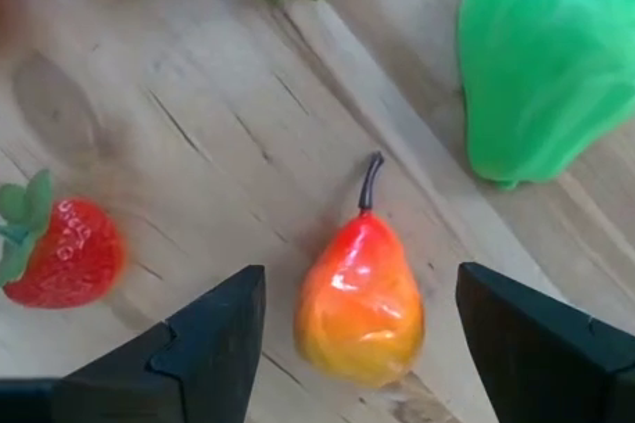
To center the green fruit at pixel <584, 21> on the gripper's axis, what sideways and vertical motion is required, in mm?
Shift it 38 millimeters to the right and 58 millimeters up.
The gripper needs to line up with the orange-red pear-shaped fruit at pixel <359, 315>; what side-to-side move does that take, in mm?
That's 3 millimeters to the left.
